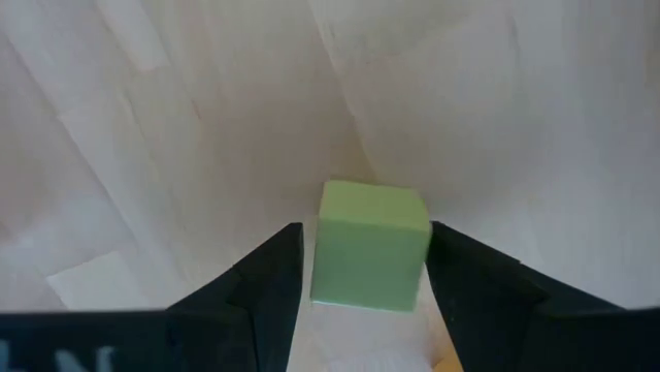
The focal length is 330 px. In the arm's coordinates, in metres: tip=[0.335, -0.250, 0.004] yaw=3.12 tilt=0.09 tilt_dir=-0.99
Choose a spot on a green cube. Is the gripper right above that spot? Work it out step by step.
Green cube: at (371, 245)
Going straight down, the gripper lands at: (359, 242)
Gap right in the picture ≈ 0.002 m
Gap up in the picture ≈ 0.006 m
Picture right, in the arm's axes = (cos(yaw), sin(yaw)) = (cos(3.12), sin(3.12)) = (-1.000, 0.022)
Picture up, in the arm's axes = (-sin(yaw), cos(yaw)) = (-0.022, -1.000)
Move = gap right · picture right + gap up · picture up = 0.002 · (-1.000, 0.022) + 0.006 · (-0.022, -1.000) = (-0.002, -0.006) m
Target = tip + move = (0.335, -0.250) + (-0.002, -0.006) = (0.333, -0.256) m
Distance to move = √((-0.002)² + (-0.006)²) = 0.006 m
Lined up (within 0.02 m)? 0.006 < 0.02, so yes
